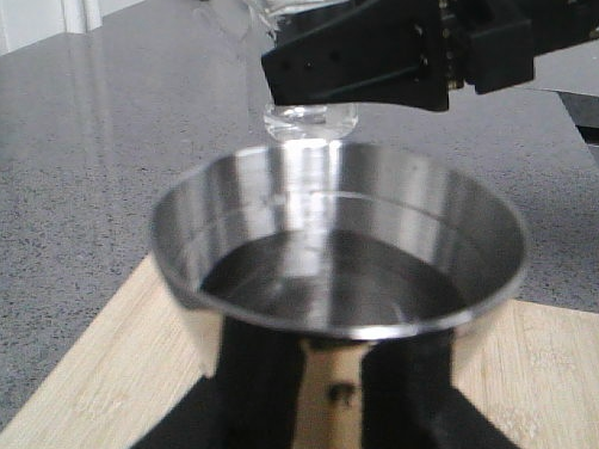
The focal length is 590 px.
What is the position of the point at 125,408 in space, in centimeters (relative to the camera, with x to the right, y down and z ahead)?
(-6.7, 7.1, 23.4)

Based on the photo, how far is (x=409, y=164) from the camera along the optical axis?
0.290ft

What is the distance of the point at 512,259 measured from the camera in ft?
0.237

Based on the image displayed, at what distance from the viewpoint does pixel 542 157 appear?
0.525 meters

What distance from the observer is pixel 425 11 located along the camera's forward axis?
21.1 cm

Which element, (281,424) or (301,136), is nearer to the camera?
(281,424)

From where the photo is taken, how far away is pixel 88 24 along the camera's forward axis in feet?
2.649

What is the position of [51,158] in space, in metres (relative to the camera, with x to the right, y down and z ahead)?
(-0.189, -0.051, 0.459)

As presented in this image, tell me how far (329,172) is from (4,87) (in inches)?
23.13

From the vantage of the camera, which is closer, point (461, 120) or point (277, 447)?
point (277, 447)

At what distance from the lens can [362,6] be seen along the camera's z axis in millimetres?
218

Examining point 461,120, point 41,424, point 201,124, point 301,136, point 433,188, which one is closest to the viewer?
point 433,188

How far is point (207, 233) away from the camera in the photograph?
87 mm

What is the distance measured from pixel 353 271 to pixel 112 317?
8.21 inches

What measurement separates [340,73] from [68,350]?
0.588 ft

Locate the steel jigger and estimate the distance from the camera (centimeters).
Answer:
[341, 300], 9.8 centimeters

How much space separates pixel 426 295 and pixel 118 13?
913 mm

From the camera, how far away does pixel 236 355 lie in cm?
6.3

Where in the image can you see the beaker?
(312,123)
